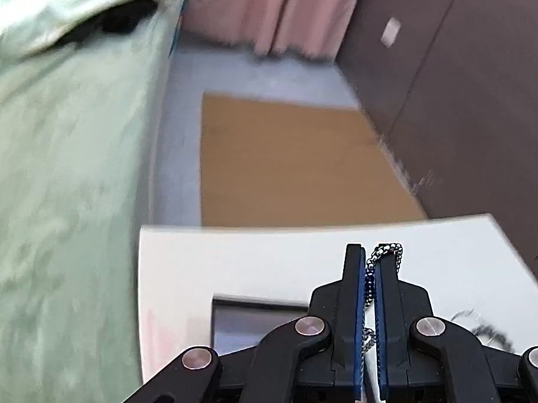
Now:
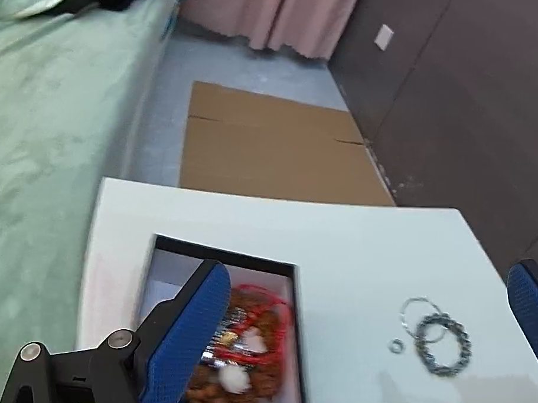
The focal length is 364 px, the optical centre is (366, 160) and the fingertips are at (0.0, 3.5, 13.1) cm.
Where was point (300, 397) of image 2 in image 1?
out of view
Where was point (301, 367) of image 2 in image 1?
out of view
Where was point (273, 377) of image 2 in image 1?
out of view
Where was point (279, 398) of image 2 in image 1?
out of view
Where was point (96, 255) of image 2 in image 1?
[147, 312]
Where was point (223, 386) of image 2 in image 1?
out of view
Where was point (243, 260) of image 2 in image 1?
[303, 309]
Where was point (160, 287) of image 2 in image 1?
[223, 338]
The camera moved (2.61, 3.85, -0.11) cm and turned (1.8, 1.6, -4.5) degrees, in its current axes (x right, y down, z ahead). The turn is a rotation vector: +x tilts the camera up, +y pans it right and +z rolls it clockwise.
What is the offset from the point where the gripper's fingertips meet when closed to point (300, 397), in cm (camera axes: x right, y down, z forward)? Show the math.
Same point in image 1: out of view, so can't triangulate
Depth ≈ 17.8 cm
Right of the camera ≈ -3.9 cm
Down from the camera ≈ 13.9 cm
From the fingertips = (right, down, depth) - fingertips = (-3.9, 13.9, 17.8) - (0.0, 3.5, 13.1) = (-3.9, 10.4, 4.7) cm
Between the fingers? no
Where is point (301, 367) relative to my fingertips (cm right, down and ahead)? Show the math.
Same point in image 1: out of view, so can't triangulate
Depth ≈ 19.0 cm
Right of the camera ≈ -3.9 cm
Down from the camera ≈ 12.4 cm
From the fingertips = (right, down, depth) - fingertips = (-3.9, 12.4, 19.0) - (0.0, 3.5, 13.1) = (-3.9, 8.9, 5.9) cm
Between the fingers? no
